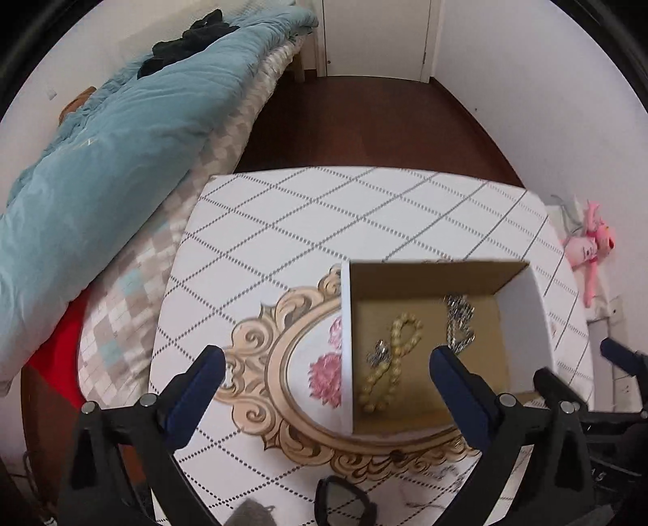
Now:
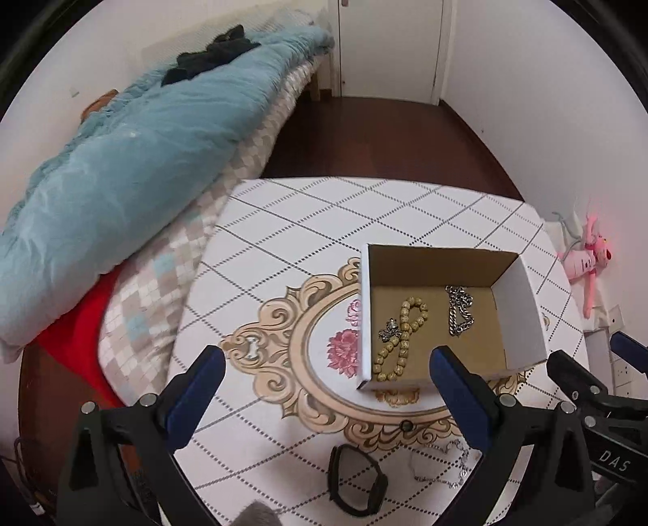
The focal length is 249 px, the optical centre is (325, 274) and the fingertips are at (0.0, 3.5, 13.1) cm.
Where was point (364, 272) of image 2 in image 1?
[344, 294]
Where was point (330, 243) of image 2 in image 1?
[309, 249]
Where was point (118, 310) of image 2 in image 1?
[91, 337]
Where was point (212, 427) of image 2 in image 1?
[195, 458]
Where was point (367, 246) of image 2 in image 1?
[348, 264]
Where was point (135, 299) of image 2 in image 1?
[106, 324]
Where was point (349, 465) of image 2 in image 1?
[337, 495]
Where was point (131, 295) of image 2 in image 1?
[101, 320]
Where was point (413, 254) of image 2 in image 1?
[402, 271]
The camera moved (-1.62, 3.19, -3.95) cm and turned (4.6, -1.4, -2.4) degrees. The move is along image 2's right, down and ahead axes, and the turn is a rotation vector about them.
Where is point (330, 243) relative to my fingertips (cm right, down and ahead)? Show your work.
In image 1: (309, 249)
Lens distortion: small
With the camera's turn undone = (309, 249) rotated by (-4.6, 1.4, 2.4) degrees = (316, 269)
Shift in y = 269 - 243 = 26 px
Pixels from centre = 269 - 274 = -5 px
Depth = (focal length * move down - pixels from centre * move ahead) / shift = (249 * 3.19 - (-5) * (-3.95)) / 26 = (794.31 - 19.75) / 26 = 774.56 / 26 = 29.8 cm
Right of the camera = (x - centre x) * depth / focal length = (330 - 325) * 29.8 / 249 = 0.6 cm
Down from the camera = (y - centre y) * depth / focal length = (243 - 274) * 29.8 / 249 = -3.7 cm
Offset = (right, down, depth) - fingertips = (0.6, -3.7, 29.8) - (0.0, 3.5, 13.1) = (0.6, -7.2, 16.7) cm
Between the fingers? no
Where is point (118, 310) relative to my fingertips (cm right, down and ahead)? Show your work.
In image 1: (91, 337)
Lens distortion: too large to triangulate
Depth by eye: about 22.0 cm
Right of the camera: about -24.9 cm
Down from the camera: about 4.3 cm
Offset = (right, down, depth) - fingertips = (-24.9, 4.3, 22.0) - (0.0, 3.5, 13.1) = (-24.9, 0.8, 8.9) cm
Between the fingers? no
